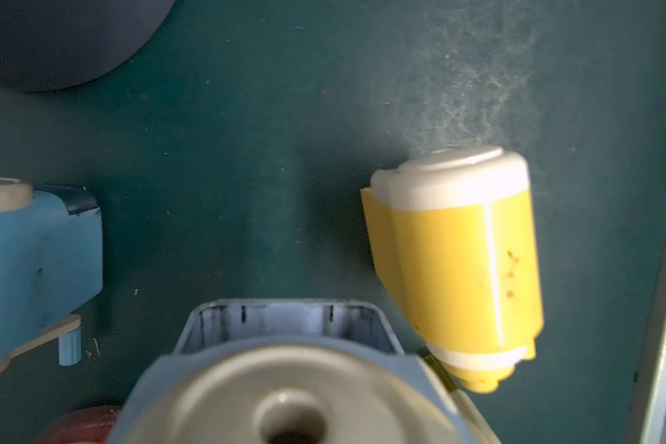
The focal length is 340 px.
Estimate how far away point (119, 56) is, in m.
0.176
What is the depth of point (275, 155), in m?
0.189
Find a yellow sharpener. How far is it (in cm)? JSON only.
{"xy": [448, 209], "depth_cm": 10.8}
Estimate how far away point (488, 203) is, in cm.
10.5
